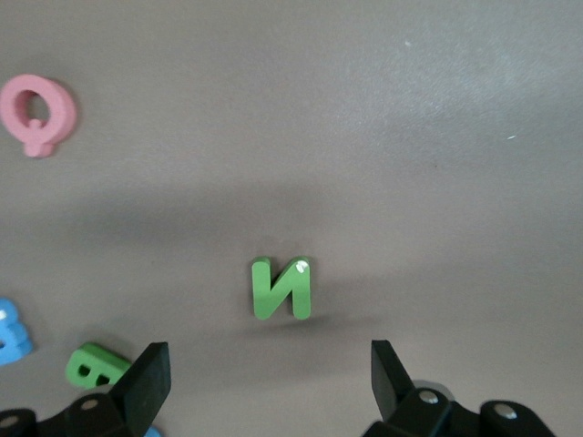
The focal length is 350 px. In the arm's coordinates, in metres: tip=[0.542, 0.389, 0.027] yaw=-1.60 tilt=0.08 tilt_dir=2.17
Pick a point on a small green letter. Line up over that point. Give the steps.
Small green letter: at (292, 281)
Going straight down, the gripper lands at: (276, 320)
Offset right in the picture ≈ 0.010 m
Offset up in the picture ≈ 0.024 m
Picture right, in the arm's axes = (cos(yaw), sin(yaw)) = (cos(-1.60), sin(-1.60)) = (-0.029, -1.000)
Picture up, in the arm's axes = (-sin(yaw), cos(yaw)) = (1.000, -0.029)
Move = offset right * picture right + offset up * picture up = 0.010 * (-0.029, -1.000) + 0.024 * (1.000, -0.029) = (0.024, -0.011) m
Target = tip + move = (0.542, 0.389) + (0.024, -0.011) = (0.566, 0.378) m
Length of the move = sqrt(0.024^2 + (-0.011)^2) = 0.026 m
Lined up before moving (within 0.02 m)? 0.026 >= 0.02, so no
